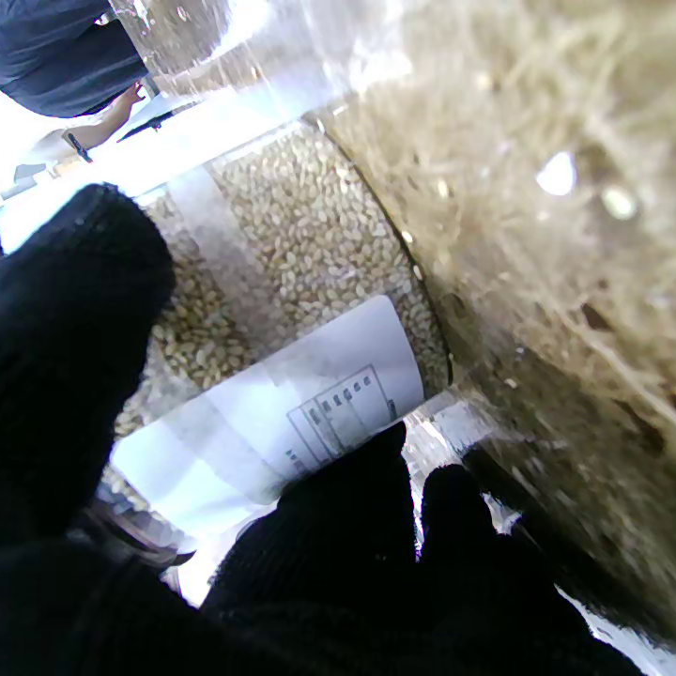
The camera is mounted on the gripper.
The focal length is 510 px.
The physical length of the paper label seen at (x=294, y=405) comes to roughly 2.4 inches.
